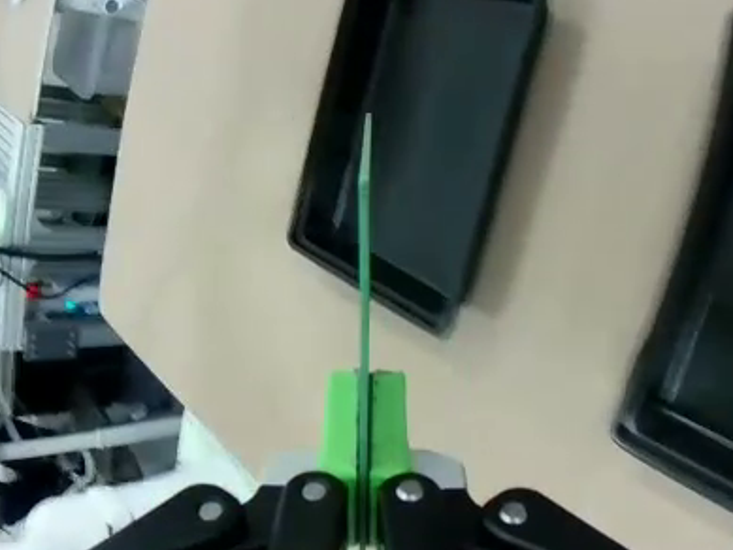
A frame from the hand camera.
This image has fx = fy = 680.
From this vantage point, how far off is the spot at pixel (494, 23)? roughly 34.2 centimetres
Estimate the camera's range to the spot at pixel (74, 113). roughly 172.7 centimetres
Please report the distance between the lens and the spot at pixel (634, 533). roughly 29.4 centimetres
distance from camera to the spot at pixel (340, 500)? roughly 10.5 centimetres
Is the spot at pixel (46, 447) further away from the camera than the spot at pixel (560, 537)? (Y/N) Y
At what distance from the camera does the spot at pixel (641, 375) appear? roughly 26.1 centimetres
Find the real distance, not the image one, between the spot at pixel (634, 533) and the spot at pixel (494, 23). roughly 27.3 centimetres
